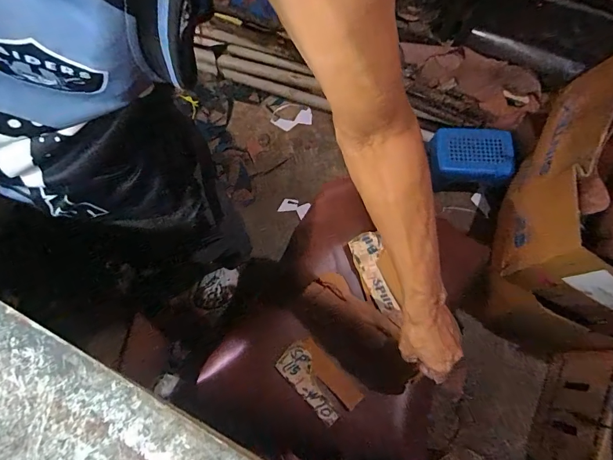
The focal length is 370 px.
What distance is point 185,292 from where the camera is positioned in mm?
1155

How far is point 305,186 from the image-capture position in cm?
136.8

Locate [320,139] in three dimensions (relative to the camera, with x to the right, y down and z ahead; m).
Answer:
(0.054, -0.342, 1.417)

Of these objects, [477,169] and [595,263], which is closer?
[595,263]

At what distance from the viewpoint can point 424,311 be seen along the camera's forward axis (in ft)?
1.418

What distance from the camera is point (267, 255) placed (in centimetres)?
127.5

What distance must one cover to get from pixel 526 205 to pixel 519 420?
0.636 meters

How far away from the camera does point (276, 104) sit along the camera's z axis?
1440 mm

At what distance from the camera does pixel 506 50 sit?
123.0cm

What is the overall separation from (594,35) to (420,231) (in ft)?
3.786

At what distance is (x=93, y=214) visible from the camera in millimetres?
469

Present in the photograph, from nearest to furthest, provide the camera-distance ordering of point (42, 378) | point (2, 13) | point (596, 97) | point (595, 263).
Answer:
point (2, 13) → point (42, 378) → point (595, 263) → point (596, 97)

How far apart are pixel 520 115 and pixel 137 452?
146.9 centimetres

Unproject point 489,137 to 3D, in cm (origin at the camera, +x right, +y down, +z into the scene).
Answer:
(63.2, -32.1, 129.8)

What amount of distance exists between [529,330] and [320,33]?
1.245 metres

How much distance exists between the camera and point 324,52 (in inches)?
8.99

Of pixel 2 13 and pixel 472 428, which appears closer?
pixel 2 13

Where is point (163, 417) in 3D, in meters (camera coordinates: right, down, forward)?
(-0.125, 0.164, 0.328)

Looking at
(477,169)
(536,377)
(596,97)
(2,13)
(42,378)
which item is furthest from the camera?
(477,169)

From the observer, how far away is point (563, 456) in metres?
0.968

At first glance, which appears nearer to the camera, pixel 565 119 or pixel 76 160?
pixel 76 160

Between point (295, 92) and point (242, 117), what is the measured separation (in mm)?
222

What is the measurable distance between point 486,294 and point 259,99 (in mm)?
1082
